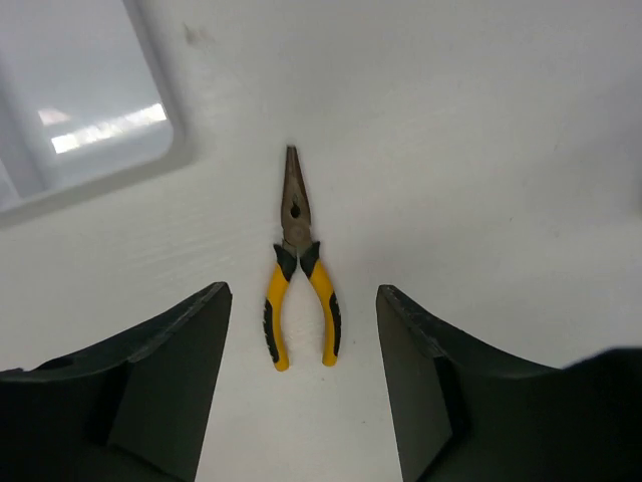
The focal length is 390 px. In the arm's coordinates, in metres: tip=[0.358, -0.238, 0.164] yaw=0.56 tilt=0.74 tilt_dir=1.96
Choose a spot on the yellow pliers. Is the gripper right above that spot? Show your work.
Yellow pliers: pixel (295, 206)
Where the gripper would land: (282, 242)
Gap right in the picture ≈ 0.010 m
Gap up in the picture ≈ 0.026 m
Picture right, in the arm's axes = (cos(yaw), sin(yaw)) = (cos(0.56), sin(0.56)) = (0.847, 0.531)
Picture up, in the arm's axes = (-sin(yaw), cos(yaw)) = (-0.531, 0.847)
Move = gap right * picture right + gap up * picture up = 0.010 * (0.847, 0.531) + 0.026 * (-0.531, 0.847) = (-0.005, 0.027) m
Goal = tip + move = (0.358, -0.238) + (-0.005, 0.027) = (0.353, -0.211) m
Distance to move = sqrt((-0.005)^2 + 0.027^2) = 0.027 m
Lined up (within 0.02 m)? 0.027 >= 0.02, so no
